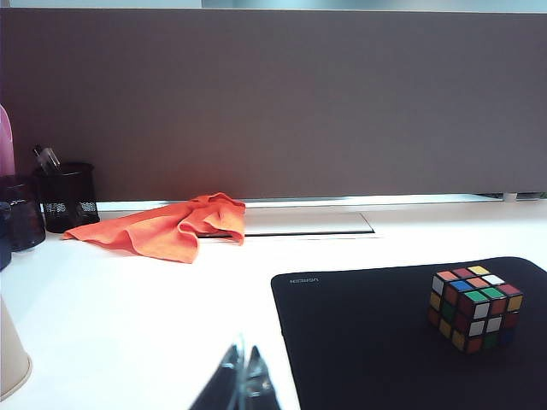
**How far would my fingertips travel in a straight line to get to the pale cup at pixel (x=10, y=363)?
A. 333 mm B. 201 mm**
A.

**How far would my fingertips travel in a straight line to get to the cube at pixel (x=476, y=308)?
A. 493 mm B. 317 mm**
B.

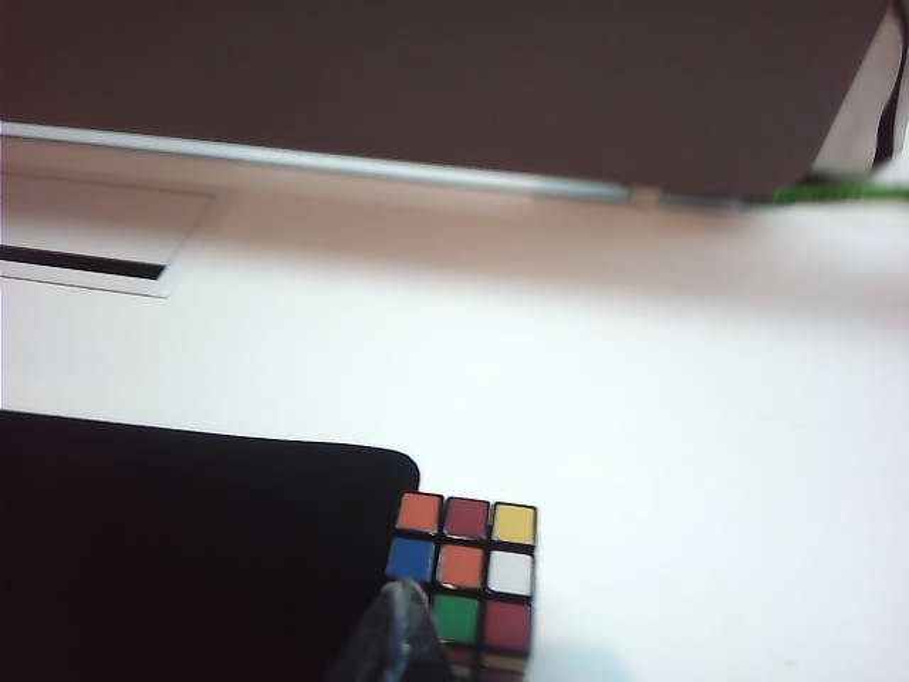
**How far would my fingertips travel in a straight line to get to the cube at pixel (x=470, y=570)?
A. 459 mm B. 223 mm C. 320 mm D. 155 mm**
D.

